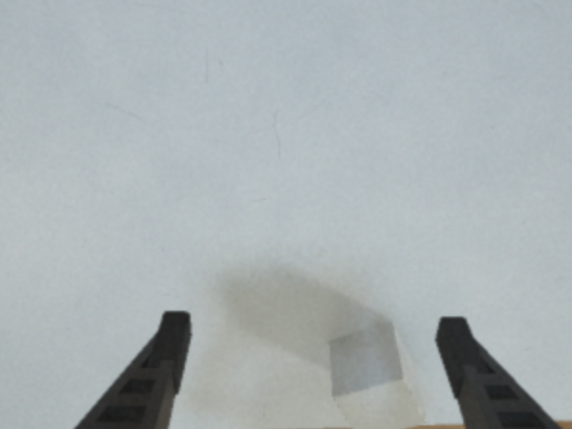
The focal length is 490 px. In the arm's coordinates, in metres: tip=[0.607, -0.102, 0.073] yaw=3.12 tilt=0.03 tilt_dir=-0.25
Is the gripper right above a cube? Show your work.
Cube: pixel (374, 382)
Going straight down, the gripper lands at: (311, 177)
Error right in the picture ≈ 0.031 m
Error up in the picture ≈ -0.081 m
Picture right, in the arm's axes = (cos(yaw), sin(yaw)) = (cos(3.12), sin(3.12)) = (-1.000, 0.022)
Picture up, in the arm's axes = (-sin(yaw), cos(yaw)) = (-0.022, -1.000)
Move = error right × picture right + error up × picture up = 0.031 × (-1.000, 0.022) + (-0.081) × (-0.022, -1.000) = (-0.029, 0.082) m
New position = tip + move = (0.607, -0.102) + (-0.029, 0.082) = (0.578, -0.020) m
Distance to move = √((-0.029)² + 0.082²) = 0.087 m
Lined up (within 0.02 m)? 0.087 ≥ 0.02, so no
